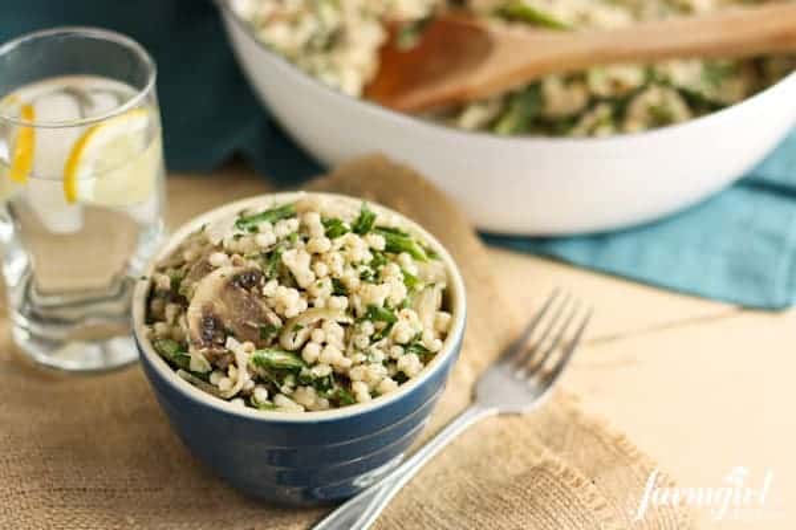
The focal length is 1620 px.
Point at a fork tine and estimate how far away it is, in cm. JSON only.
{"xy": [569, 349], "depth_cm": 62.6}
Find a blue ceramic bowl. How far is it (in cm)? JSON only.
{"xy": [305, 435], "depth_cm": 51.7}
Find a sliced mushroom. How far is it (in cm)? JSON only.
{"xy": [226, 308], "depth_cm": 52.3}
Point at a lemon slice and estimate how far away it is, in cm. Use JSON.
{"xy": [114, 162], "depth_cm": 59.3}
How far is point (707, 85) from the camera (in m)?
0.728
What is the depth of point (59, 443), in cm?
57.8
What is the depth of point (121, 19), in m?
0.792
